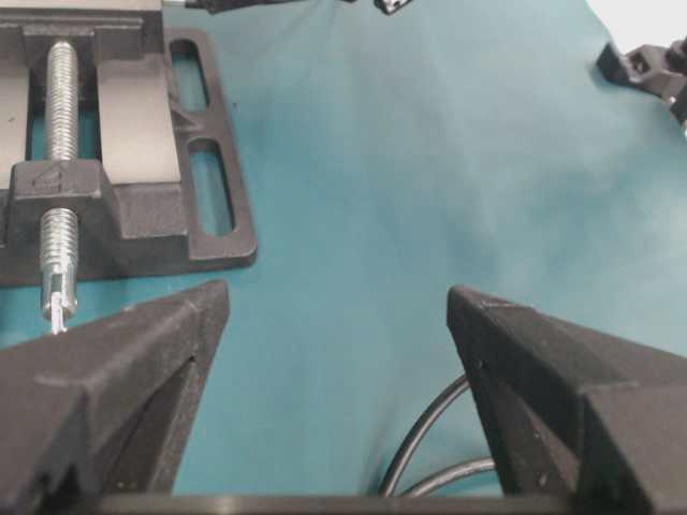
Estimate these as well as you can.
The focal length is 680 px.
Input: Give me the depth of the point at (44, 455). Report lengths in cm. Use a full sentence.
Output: The point at (44, 455) appears at a camera distance of 8.7 cm.
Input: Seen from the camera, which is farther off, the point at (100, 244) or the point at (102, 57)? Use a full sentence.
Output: Seen from the camera, of the point at (100, 244) and the point at (102, 57) the further one is the point at (102, 57).
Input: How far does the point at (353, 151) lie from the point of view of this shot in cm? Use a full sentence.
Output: The point at (353, 151) lies at roughly 39.6 cm from the camera.
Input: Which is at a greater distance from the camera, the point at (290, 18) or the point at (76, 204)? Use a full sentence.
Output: Checking the point at (290, 18) against the point at (76, 204), the farther from the camera turns out to be the point at (290, 18).
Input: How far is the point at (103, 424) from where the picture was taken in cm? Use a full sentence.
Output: Seen from the camera, the point at (103, 424) lies at a depth of 9.4 cm.
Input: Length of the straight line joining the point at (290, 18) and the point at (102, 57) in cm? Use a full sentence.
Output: In the real scene, the point at (290, 18) and the point at (102, 57) are separated by 16.2 cm, point to point.
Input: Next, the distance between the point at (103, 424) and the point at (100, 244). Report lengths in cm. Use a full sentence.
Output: Going straight from the point at (103, 424) to the point at (100, 244) covers 20.9 cm.
